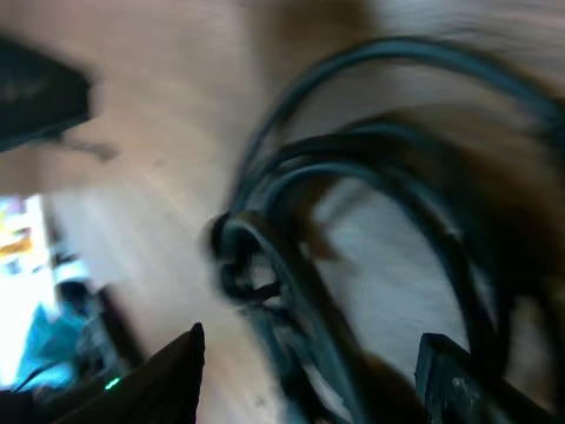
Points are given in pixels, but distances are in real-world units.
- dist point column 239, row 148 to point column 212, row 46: 5.3 cm
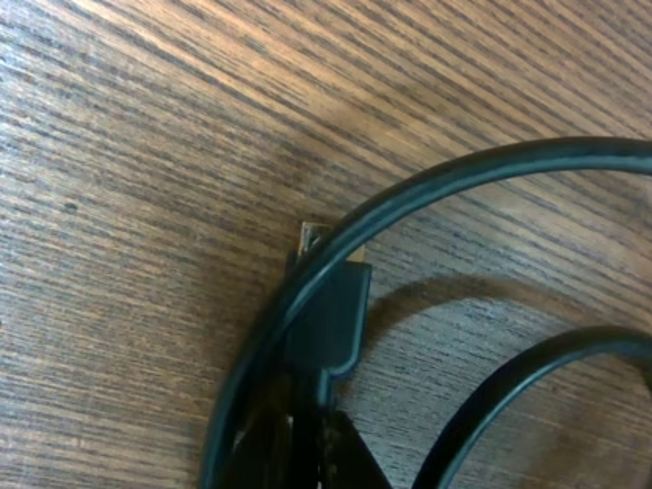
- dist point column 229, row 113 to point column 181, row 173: 1.3 cm
